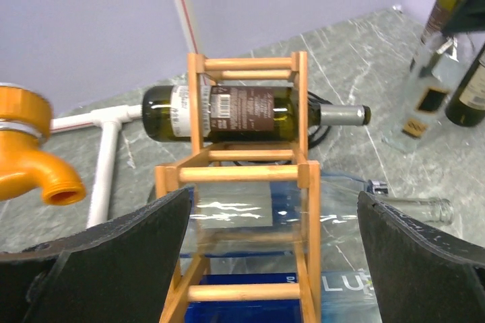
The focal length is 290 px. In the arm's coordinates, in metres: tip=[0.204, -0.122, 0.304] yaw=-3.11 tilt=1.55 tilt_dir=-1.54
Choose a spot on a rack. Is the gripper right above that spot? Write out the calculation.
Rack: pixel (199, 168)
Where the gripper would land: (277, 314)
Error right in the image: about -0.062 m
Error up in the image: about 0.061 m
Image right, in the arm's axes = (cos(yaw), sin(yaw)) = (cos(-3.11), sin(-3.11)) = (-1.000, -0.032)
Image up, in the arm's axes = (-sin(yaw), cos(yaw)) = (0.032, -1.000)
Move = error right * image right + error up * image up = -0.062 * (-1.000, -0.032) + 0.061 * (0.032, -1.000) = (0.064, -0.059) m
Target = tip + move = (0.204, -0.122) + (0.064, -0.059) = (0.268, -0.181) m
Length of the move = sqrt(0.064^2 + (-0.059)^2) = 0.087 m
Lined up (within 0.02 m)? 0.087 >= 0.02, so no
